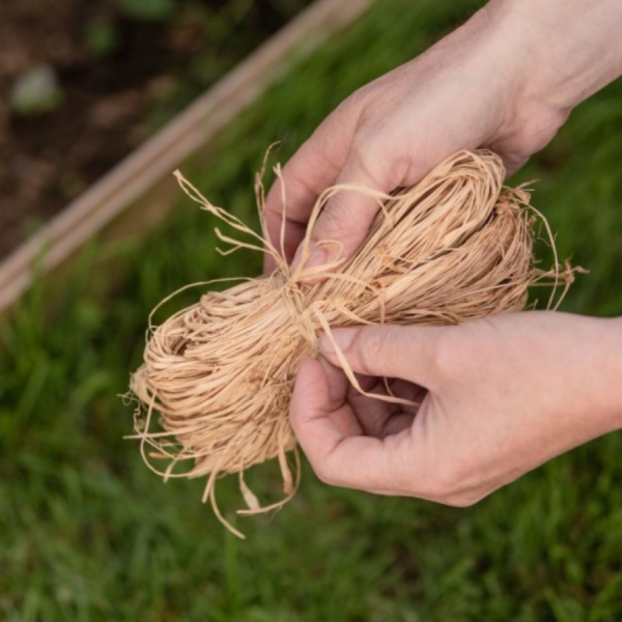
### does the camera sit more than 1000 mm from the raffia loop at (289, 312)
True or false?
false

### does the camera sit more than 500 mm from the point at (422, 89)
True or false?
true

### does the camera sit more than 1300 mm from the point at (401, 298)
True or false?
false

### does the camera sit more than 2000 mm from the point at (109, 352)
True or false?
false

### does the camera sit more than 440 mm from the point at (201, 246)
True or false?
true

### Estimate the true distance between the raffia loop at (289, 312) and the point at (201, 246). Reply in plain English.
It's about 302 mm.

